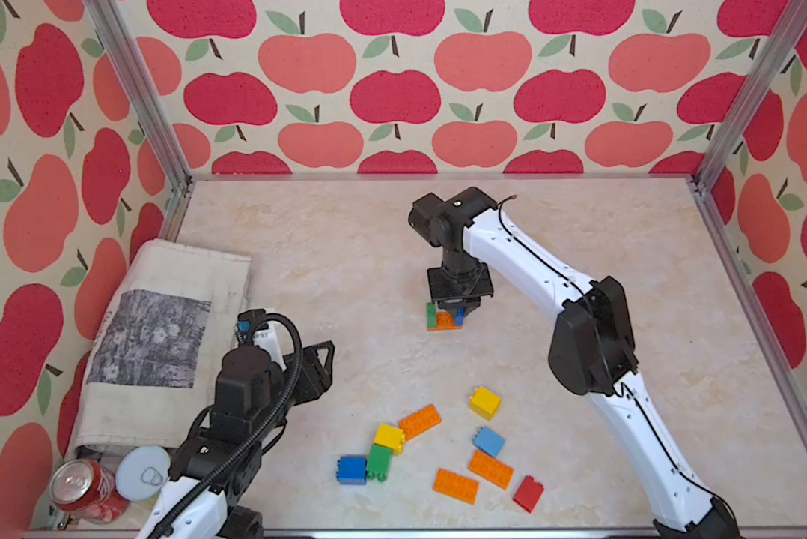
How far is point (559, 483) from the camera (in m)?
0.820
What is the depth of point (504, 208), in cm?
118.1
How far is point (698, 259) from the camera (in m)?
1.100
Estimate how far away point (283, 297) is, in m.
1.046
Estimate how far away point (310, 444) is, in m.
0.871
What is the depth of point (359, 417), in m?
0.893
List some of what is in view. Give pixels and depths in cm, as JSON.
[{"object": "orange lego plate", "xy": [483, 465], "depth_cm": 83.4}, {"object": "blue lego brick", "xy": [350, 470], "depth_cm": 81.4}, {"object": "orange lego plate", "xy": [424, 421], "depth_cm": 88.0}, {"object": "red lego brick", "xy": [528, 493], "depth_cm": 80.6}, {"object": "folded beige printed cloth", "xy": [165, 325], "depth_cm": 92.7}, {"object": "red soda can", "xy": [98, 489], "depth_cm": 73.0}]
